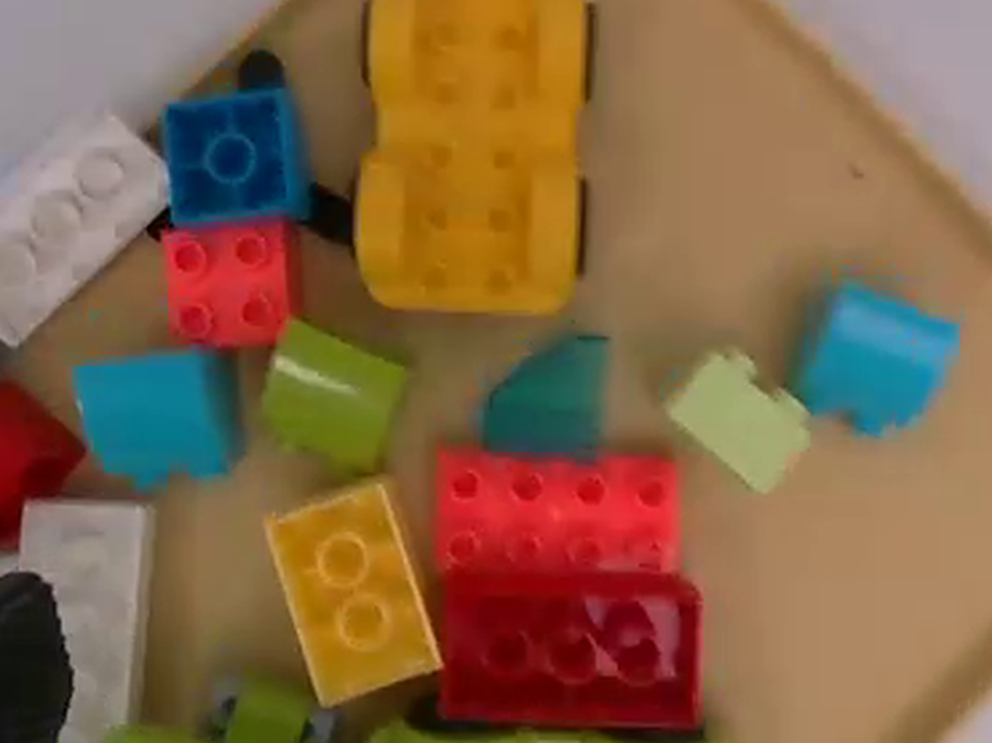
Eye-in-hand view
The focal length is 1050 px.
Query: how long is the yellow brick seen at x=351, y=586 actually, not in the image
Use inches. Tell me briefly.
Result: Maybe 2.0 inches.
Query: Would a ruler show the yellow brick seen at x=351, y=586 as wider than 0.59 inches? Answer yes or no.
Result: yes
